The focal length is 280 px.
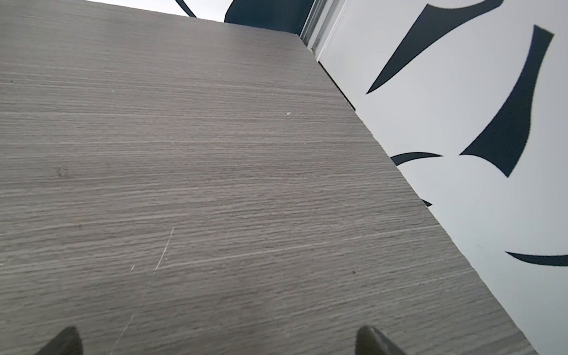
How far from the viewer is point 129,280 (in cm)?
14.0

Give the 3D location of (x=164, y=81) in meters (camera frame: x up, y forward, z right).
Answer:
(0.090, 0.264, -0.120)

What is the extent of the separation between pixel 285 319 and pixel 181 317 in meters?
0.059

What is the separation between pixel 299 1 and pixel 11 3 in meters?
0.380

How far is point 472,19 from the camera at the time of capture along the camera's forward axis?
12.29 inches

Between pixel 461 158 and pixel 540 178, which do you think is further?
pixel 461 158

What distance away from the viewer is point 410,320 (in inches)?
8.19

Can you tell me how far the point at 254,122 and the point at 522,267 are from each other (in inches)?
10.36

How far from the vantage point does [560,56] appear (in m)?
0.268

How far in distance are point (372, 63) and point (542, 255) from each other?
255 mm

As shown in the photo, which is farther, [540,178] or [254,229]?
[540,178]

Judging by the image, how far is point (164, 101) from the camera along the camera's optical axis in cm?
24.4

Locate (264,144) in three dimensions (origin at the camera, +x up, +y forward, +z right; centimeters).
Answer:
(2.9, 26.3, -2.0)

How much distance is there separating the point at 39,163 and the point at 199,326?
0.463 feet

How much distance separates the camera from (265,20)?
0.446 metres

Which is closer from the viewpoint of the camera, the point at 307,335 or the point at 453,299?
the point at 307,335

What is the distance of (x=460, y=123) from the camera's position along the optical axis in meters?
0.327

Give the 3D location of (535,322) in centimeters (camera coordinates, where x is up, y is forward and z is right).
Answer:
(-11.4, 29.0, 20.6)

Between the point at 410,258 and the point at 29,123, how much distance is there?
0.303m

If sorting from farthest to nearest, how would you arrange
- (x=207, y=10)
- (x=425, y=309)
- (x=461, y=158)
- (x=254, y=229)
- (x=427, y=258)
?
(x=207, y=10) > (x=461, y=158) > (x=427, y=258) > (x=425, y=309) > (x=254, y=229)

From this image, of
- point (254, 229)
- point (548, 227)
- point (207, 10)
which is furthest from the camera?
point (207, 10)

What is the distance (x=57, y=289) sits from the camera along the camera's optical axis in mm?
122

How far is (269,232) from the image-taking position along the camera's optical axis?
0.659ft
